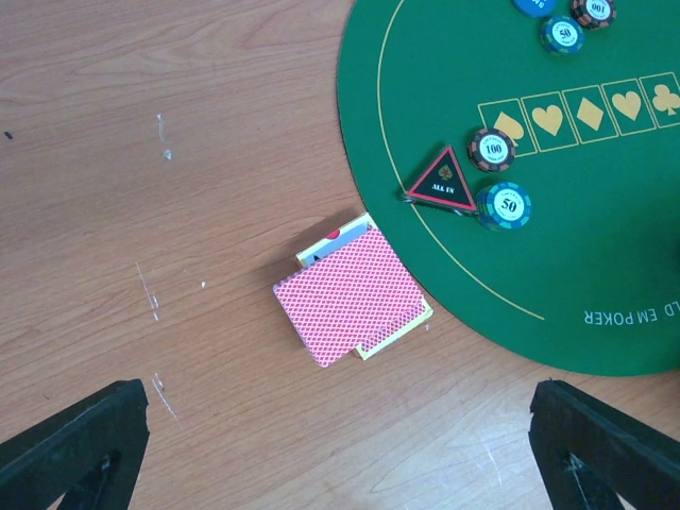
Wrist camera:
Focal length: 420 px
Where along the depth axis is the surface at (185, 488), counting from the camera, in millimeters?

283 mm

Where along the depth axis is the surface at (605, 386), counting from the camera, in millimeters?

345 mm

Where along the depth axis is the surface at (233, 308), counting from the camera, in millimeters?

311 mm

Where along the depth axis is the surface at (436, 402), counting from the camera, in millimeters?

320 mm

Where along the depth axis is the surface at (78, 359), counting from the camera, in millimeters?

288 mm

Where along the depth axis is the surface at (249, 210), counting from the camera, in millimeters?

327 mm

